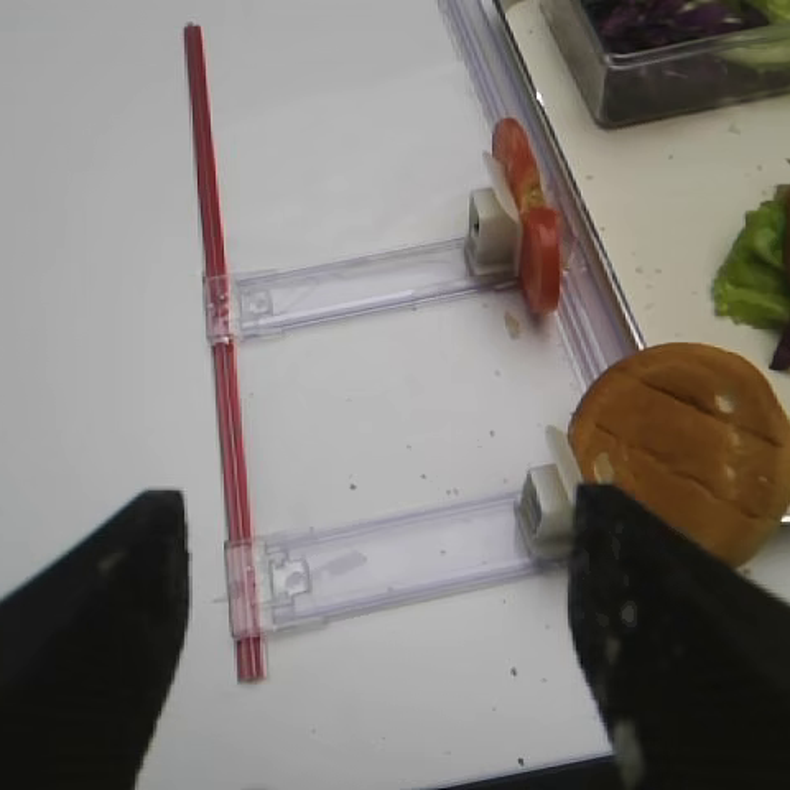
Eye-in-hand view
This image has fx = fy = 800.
Looking at the bun located at (685, 427) and the red strip located at (231, 432), the one closer to the robot's fingers is the bun.
The side-to-side move that centers the gripper on the tomato slice located at (539, 246) is 71mm to the right.
Counting only the direction the gripper points, the tomato slice located at (539, 246) is ahead of the jaw tips by 230mm.
